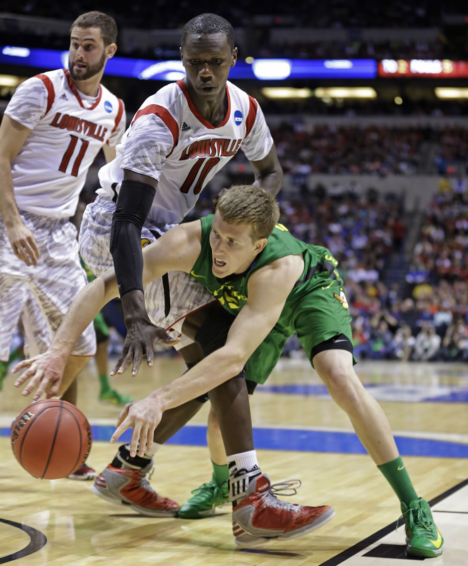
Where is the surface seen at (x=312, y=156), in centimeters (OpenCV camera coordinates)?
(299, -481, 2820)

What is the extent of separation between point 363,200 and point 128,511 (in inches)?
894

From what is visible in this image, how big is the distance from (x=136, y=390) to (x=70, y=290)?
5.67 meters

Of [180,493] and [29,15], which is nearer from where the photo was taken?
[180,493]

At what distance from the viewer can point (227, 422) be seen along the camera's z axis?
3.44 metres

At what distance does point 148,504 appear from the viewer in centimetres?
398

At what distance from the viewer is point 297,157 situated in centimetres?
2842

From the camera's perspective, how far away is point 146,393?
9891 mm

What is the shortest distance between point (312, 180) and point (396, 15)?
921 centimetres

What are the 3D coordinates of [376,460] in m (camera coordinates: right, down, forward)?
(0.65, 0.81, 3.38)

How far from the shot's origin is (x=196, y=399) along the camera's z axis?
404cm

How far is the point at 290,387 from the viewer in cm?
1130

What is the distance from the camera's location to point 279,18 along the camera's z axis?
1230 inches

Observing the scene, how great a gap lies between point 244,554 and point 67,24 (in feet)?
93.0

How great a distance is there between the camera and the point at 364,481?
482cm

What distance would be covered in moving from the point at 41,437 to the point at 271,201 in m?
1.53

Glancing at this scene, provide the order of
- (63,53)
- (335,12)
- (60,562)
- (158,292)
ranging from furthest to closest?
1. (335,12)
2. (63,53)
3. (158,292)
4. (60,562)

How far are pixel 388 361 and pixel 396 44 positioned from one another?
666 inches

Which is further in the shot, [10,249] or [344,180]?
[344,180]

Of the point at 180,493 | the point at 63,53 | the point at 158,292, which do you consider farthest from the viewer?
the point at 63,53

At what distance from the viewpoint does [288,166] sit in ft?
92.1

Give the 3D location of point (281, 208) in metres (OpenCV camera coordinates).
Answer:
(1.62, -2.55, 25.34)

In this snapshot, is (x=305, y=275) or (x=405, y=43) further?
(x=405, y=43)
